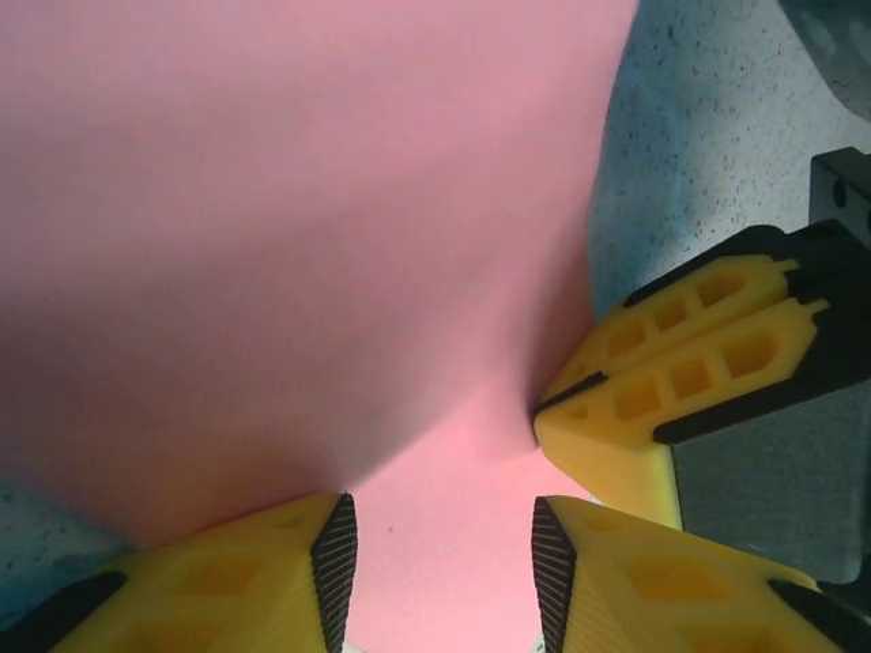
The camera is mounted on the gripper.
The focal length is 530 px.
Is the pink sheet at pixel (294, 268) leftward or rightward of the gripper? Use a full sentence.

The pink sheet at pixel (294, 268) lies to the gripper's left.

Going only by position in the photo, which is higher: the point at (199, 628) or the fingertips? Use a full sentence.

The fingertips are higher in the photo.

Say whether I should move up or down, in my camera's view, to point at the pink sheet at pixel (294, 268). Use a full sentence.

In the camera picture, the jaws need to travel toward the pink sheet at pixel (294, 268) by going up.

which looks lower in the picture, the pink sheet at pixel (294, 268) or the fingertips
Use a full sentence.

In the picture, the fingertips appear lower than the pink sheet at pixel (294, 268).

